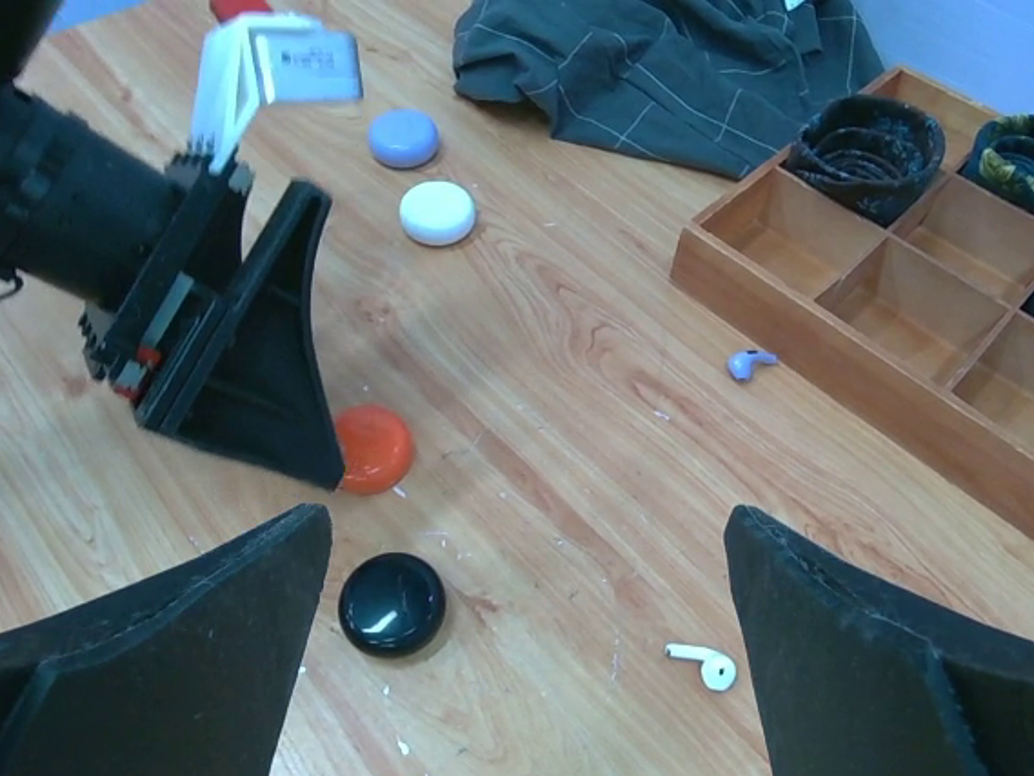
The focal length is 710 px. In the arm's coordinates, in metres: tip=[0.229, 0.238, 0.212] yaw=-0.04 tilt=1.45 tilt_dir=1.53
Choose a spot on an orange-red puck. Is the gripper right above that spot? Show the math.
Orange-red puck: at (373, 435)
Going straight down, the gripper lands at: (511, 719)
Gap right in the picture ~ -0.076 m
Gap up in the picture ~ 0.134 m
Picture right, in the arm's axes = (cos(yaw), sin(yaw)) = (cos(-0.04), sin(-0.04)) = (0.999, -0.040)
Picture up, in the arm's axes = (-sin(yaw), cos(yaw)) = (0.040, 0.999)
Move = gap right * picture right + gap up * picture up = -0.076 * (0.999, -0.040) + 0.134 * (0.040, 0.999) = (-0.071, 0.137) m
Target = tip + move = (0.229, 0.238) + (-0.071, 0.137) = (0.158, 0.375) m
Distance to move = sqrt((-0.071)**2 + 0.137**2) = 0.154 m
Lined up (within 0.02 m)? 0.154 >= 0.02, so no
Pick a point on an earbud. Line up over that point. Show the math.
Earbud: at (716, 671)
Going straight down, the gripper lands at: (511, 719)
Gap right in the picture ~ 0.094 m
Gap up in the picture ~ 0.021 m
Picture right, in the arm's axes = (cos(yaw), sin(yaw)) = (cos(-0.04), sin(-0.04)) = (0.999, -0.040)
Picture up, in the arm's axes = (-sin(yaw), cos(yaw)) = (0.040, 0.999)
Move = gap right * picture right + gap up * picture up = 0.094 * (0.999, -0.040) + 0.021 * (0.040, 0.999) = (0.095, 0.017) m
Target = tip + move = (0.229, 0.238) + (0.095, 0.017) = (0.324, 0.255) m
Distance to move = sqrt(0.095**2 + 0.017**2) = 0.097 m
Lined up before moving (within 0.02 m)? 0.097 >= 0.02, so no
